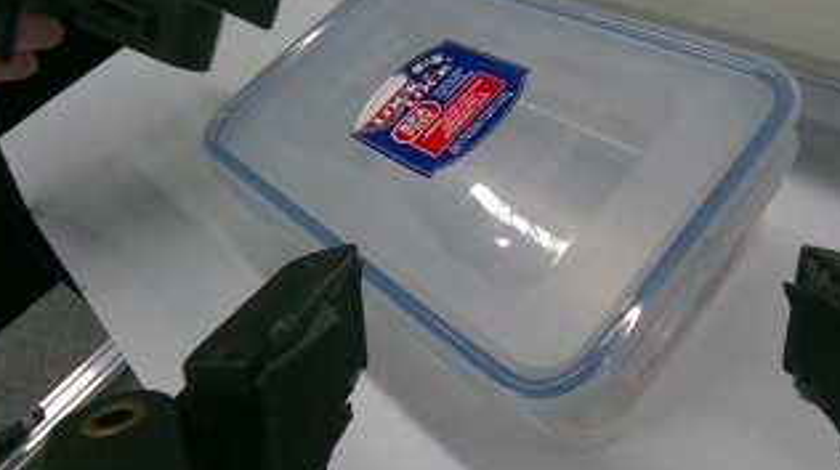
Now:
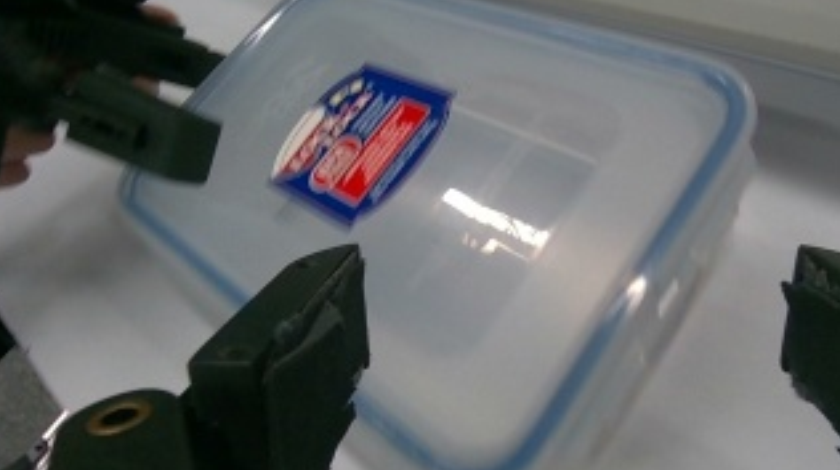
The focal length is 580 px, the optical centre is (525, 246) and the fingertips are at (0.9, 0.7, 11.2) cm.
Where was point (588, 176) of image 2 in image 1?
[640, 156]
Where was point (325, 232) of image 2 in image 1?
[403, 181]
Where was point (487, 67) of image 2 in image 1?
[559, 52]
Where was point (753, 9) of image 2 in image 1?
[795, 28]
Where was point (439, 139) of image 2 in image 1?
[513, 109]
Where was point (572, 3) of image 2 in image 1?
[623, 14]
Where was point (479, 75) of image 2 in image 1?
[550, 59]
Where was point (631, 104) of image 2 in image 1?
[687, 93]
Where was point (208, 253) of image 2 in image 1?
[291, 192]
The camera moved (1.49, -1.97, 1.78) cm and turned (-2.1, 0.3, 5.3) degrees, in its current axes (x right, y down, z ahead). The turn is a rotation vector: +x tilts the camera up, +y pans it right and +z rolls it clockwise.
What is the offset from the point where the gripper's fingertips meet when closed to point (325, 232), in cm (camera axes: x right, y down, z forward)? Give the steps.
Match in image 1: (403, 181)
Lens distortion: small
With the camera's turn undone = (403, 181) rotated by (2.1, -0.3, -5.3) degrees = (393, 171)
Shift in x = 393 - 325 = 68 px
Pixels from centre = 393 - 525 = -132 px
Depth = (focal length * move right - pixels from centre * move ahead) / shift = (580 * 1.49 - (-132) * 1.78) / 68 = (864.2 - (-234.96)) / 68 = 1099.16 / 68 = 16.2 cm
Right of the camera = (x - centre x) * depth / focal length = (325 - 525) * 16.2 / 580 = -5.6 cm
Down from the camera = (y - centre y) * depth / focal length = (232 - 246) * 16.2 / 580 = -0.4 cm
From the fingertips = (right, down, depth) - fingertips = (-5.6, -0.4, 16.2) - (0.9, 0.7, 11.2) = (-6.5, -1.1, 5.0) cm
Is that point where the fingertips would close? no
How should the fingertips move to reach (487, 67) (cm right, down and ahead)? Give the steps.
Match in image 1: (559, 52)
Lens distortion: small
With the camera's turn undone = (559, 52) rotated by (2.1, -0.3, -5.3) degrees = (537, 26)
Shift in x = 537 - 487 = 50 px
Pixels from centre = 537 - 525 = 12 px
Depth = (focal length * move right - pixels from centre * move ahead) / shift = (580 * 1.49 - 12 * 1.78) / 50 = (864.2 - 21.36) / 50 = 842.84 / 50 = 16.9 cm
Right of the camera = (x - centre x) * depth / focal length = (487 - 525) * 16.9 / 580 = -1.1 cm
Down from the camera = (y - centre y) * depth / focal length = (67 - 246) * 16.9 / 580 = -5.2 cm
From the fingertips = (right, down, depth) - fingertips = (-1.1, -5.2, 16.9) - (0.9, 0.7, 11.2) = (-2.0, -5.9, 5.7) cm
Is that point where the fingertips would close? no
